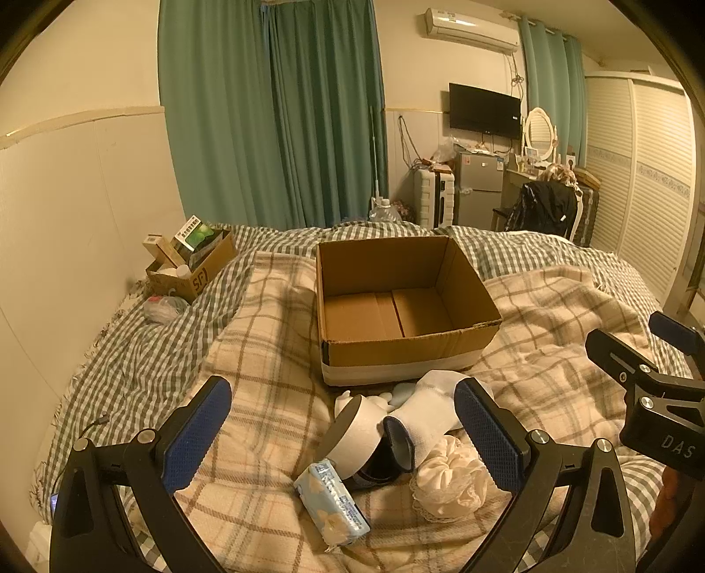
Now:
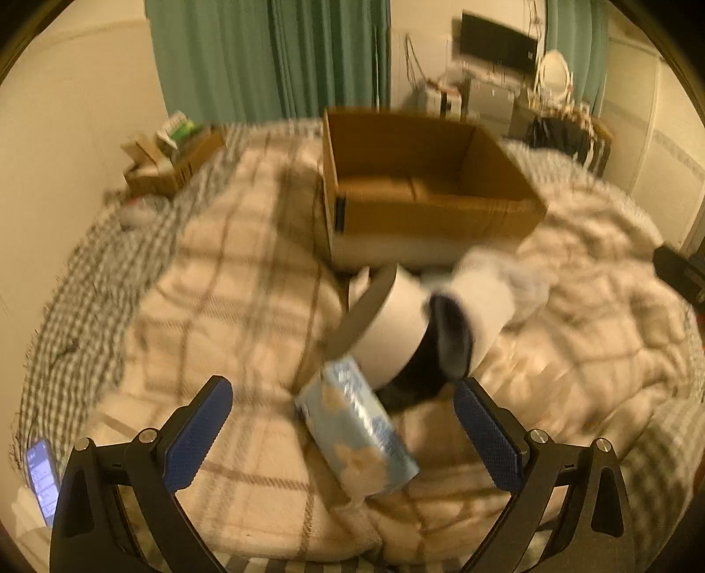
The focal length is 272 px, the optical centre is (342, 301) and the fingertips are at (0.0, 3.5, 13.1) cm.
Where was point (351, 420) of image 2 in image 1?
[326, 496]
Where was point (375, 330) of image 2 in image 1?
[344, 443]
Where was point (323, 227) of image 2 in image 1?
[317, 348]
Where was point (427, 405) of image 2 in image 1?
[387, 487]
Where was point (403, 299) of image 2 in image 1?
[365, 421]
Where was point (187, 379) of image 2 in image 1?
[218, 466]
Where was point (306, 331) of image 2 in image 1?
[303, 434]
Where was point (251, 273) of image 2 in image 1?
[261, 390]
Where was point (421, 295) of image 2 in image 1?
[380, 414]
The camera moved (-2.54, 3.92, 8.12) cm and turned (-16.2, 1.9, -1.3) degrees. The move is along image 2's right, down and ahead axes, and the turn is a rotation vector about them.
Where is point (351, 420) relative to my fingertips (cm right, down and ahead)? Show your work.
Match in image 1: (326, 496)
Lens distortion: too large to triangulate
Estimated depth ≈ 12.0 cm
Right of the camera ≈ 0.4 cm
Down from the camera ≈ 5.6 cm
Offset = (right, down, depth) - fingertips = (0.4, 5.6, 12.0) - (0.0, 3.5, 13.1) = (0.4, 2.1, -1.1) cm
Would the fingertips close on that exact spot? maybe
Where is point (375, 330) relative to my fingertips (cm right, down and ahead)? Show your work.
Match in image 1: (344, 443)
Lens distortion: noticeable, but triangulation still works here
Without the rotation = (344, 443) rotated by (16.2, -1.9, 1.3) degrees = (333, 356)
Shift in x = 333 - 375 = -42 px
Pixels from centre = 333 - 342 = -9 px
Depth = (focal length * move right - pixels from centre * move ahead) / shift = (272 * (-2.54) - (-9) * 8.12) / (-42) = (-690.88 - (-73.08)) / (-42) = -617.8 / (-42) = 14.7 cm
Right of the camera = (x - centre x) * depth / focal length = (375 - 342) * 14.7 / 272 = 1.8 cm
Down from the camera = (y - centre y) * depth / focal length = (330 - 301) * 14.7 / 272 = 1.6 cm
Offset = (right, down, depth) - fingertips = (1.8, 1.6, 14.7) - (0.0, 3.5, 13.1) = (1.8, -1.9, 1.6) cm
Would the fingertips close on that exact spot? no
